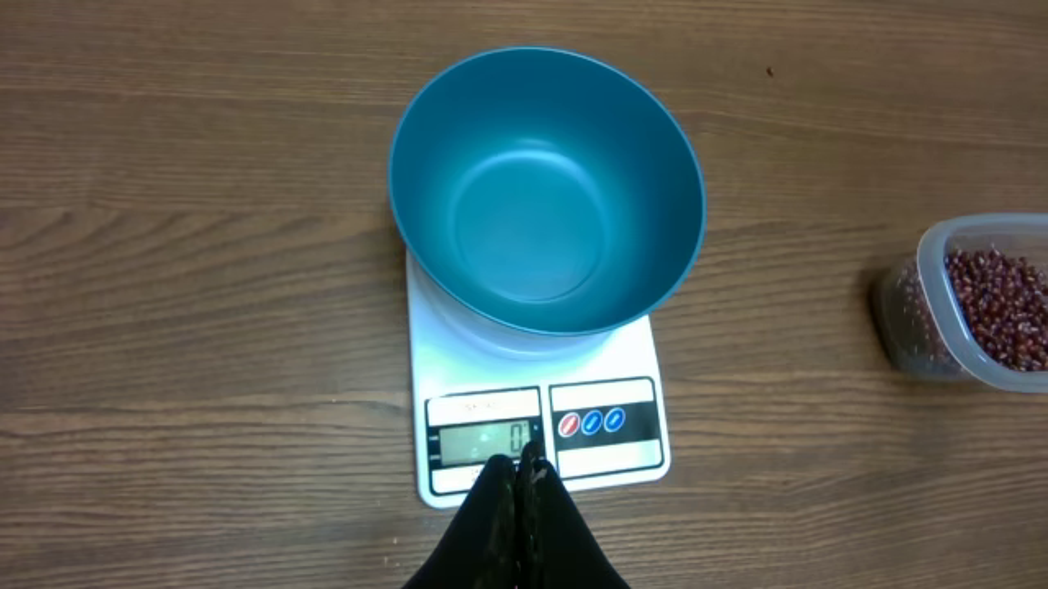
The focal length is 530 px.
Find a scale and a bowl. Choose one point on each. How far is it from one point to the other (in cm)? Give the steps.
Scale: pixel (631, 368), depth ≈ 33.1 cm
Bowl: pixel (546, 229), depth ≈ 33.1 cm
Gap in the image plane ≈ 10.1 cm
Depth gap = 33.1 - 33.1 = 0.0 cm
Straight-line distance = √(gap in the image plane² + depth gap²) = √(10.1² + 0.0²) = 10.1 cm
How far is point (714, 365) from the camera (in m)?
0.368
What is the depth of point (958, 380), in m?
0.360
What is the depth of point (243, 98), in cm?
36.9
